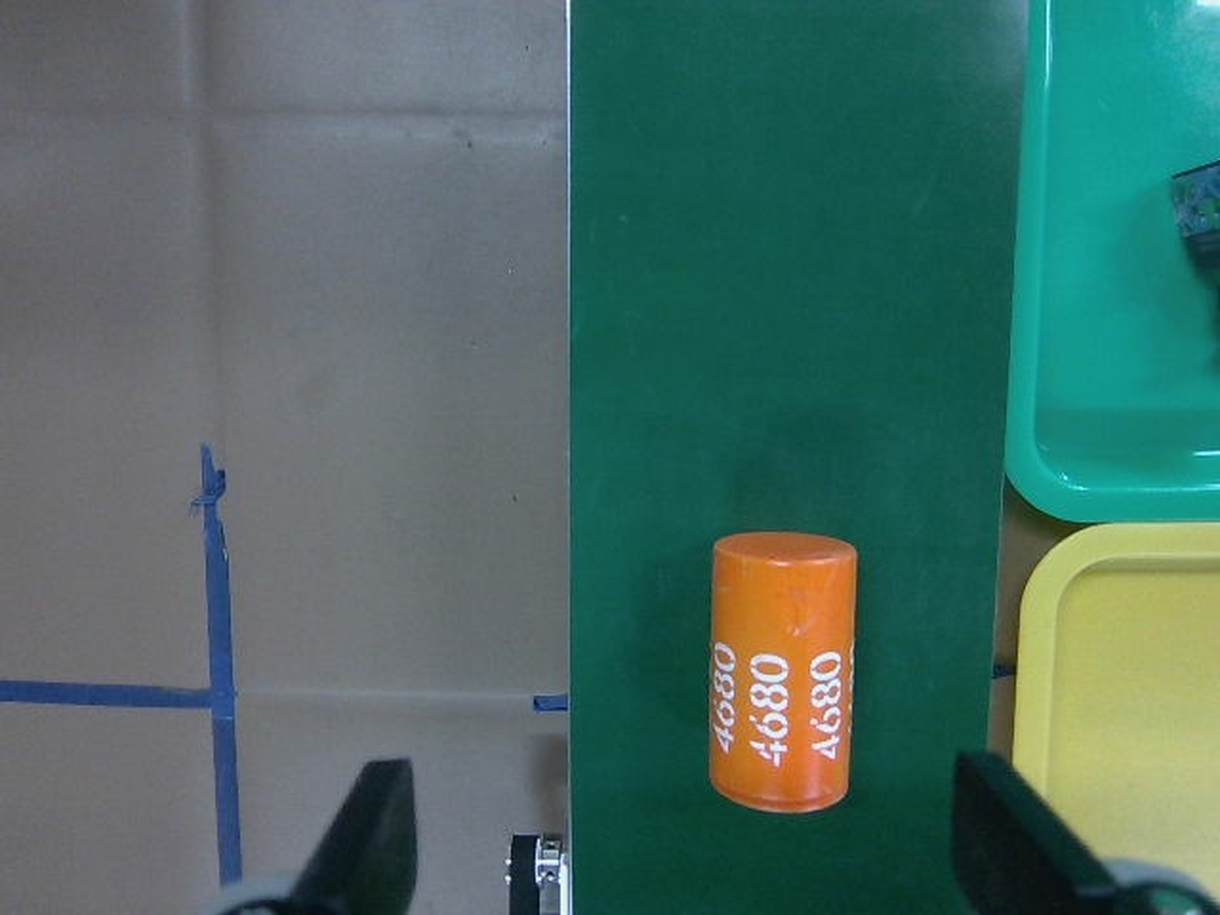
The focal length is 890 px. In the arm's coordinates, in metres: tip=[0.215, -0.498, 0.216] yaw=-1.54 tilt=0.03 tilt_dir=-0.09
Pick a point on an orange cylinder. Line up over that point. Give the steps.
Orange cylinder: at (782, 666)
Spot straight below the gripper: (648, 592)
Offset right in the image: about 0.040 m
Offset up in the image: about -0.015 m
Image right, in the arm's axes = (cos(yaw), sin(yaw)) = (cos(-1.54), sin(-1.54)) = (0.031, -1.000)
Image up, in the arm's axes = (-sin(yaw), cos(yaw)) = (1.000, 0.031)
Move = offset right * image right + offset up * image up = 0.040 * (0.031, -1.000) + (-0.015) * (1.000, 0.031) = (-0.014, -0.040) m
Goal = tip + move = (0.215, -0.498) + (-0.014, -0.040) = (0.201, -0.538) m
Length of the move = sqrt((-0.014)^2 + (-0.040)^2) = 0.042 m
Lined up before moving (within 0.02 m)? 0.042 >= 0.02, so no
